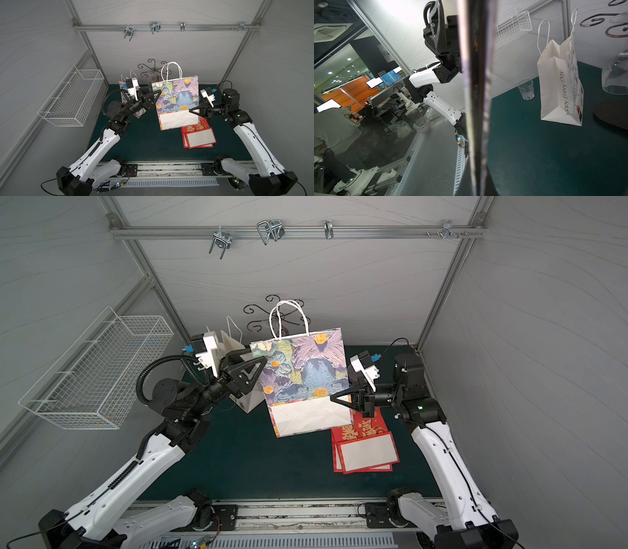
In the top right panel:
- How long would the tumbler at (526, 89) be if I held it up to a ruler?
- ~0.121 m
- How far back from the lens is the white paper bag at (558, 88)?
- ~0.410 m
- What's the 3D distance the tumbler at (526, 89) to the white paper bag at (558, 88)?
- ~0.221 m
